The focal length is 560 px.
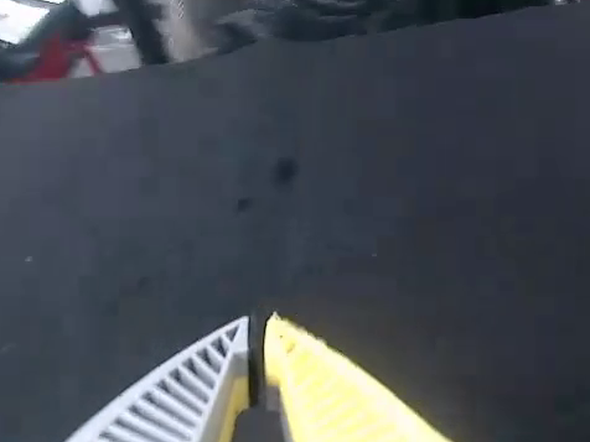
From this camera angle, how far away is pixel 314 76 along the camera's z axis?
16.39 inches

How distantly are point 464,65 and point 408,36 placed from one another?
0.199 ft

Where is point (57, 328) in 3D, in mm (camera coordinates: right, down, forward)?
(-132, 60, 311)

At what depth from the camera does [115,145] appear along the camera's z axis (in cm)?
41.3

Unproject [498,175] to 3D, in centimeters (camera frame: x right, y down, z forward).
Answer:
(11.2, -2.5, 31.5)

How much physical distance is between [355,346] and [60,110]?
0.33 meters

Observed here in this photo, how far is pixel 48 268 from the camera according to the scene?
0.34 metres

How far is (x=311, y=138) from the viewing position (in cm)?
37.0

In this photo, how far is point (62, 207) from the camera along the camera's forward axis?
38.0 cm

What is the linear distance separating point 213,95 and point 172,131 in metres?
0.04

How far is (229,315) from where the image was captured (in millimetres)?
295

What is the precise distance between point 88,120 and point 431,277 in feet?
0.99

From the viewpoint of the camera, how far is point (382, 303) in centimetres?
28.0

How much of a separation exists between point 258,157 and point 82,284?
134 millimetres

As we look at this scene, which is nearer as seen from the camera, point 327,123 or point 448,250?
point 448,250

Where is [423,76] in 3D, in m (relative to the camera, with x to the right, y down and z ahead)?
(0.087, -0.099, 0.388)

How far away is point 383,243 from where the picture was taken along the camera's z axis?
0.991 ft

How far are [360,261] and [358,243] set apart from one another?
0.01m

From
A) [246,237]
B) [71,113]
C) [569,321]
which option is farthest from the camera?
[71,113]

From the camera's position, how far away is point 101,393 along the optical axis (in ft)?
0.91

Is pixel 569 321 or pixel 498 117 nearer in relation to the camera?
pixel 569 321

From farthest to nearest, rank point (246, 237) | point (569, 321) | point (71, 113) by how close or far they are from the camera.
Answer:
point (71, 113) > point (246, 237) > point (569, 321)

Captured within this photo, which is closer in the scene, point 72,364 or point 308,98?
point 72,364
